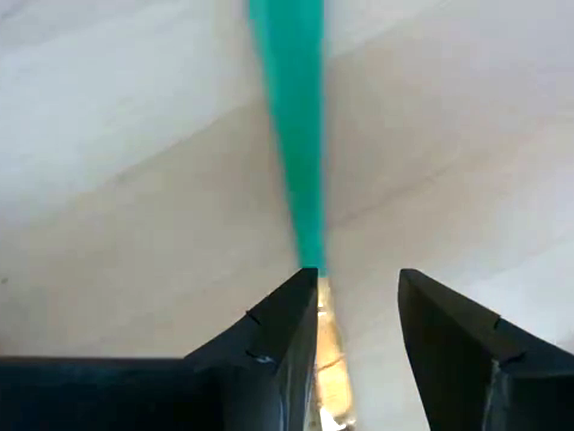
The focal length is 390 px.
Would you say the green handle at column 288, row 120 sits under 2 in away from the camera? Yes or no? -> No.
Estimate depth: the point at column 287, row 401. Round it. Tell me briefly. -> I'd estimate 3 in.
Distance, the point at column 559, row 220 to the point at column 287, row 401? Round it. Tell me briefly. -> Somewhere around 5 in.
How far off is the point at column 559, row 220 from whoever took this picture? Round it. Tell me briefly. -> Approximately 5 in.
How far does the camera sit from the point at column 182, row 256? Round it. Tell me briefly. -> It's about 5 in away.
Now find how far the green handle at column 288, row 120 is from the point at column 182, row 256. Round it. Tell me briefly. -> Best guess: 2 in.
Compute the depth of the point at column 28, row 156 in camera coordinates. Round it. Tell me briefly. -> Estimated at 5 in.
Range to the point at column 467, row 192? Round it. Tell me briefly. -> It's roughly 5 in from the lens.
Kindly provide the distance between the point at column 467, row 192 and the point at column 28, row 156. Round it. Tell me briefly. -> approx 5 in
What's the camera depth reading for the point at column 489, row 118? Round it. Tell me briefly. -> 5 in.
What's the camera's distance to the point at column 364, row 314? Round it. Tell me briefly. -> Approximately 6 in.
